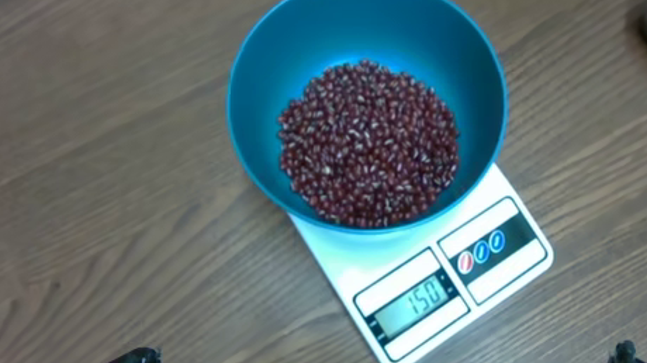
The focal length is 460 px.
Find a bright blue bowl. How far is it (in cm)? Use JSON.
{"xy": [374, 17], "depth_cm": 31.6}
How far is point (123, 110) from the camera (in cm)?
37.3
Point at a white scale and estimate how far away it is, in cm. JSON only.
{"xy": [421, 277], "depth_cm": 32.9}
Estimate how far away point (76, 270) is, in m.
0.339
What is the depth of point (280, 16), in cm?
28.6
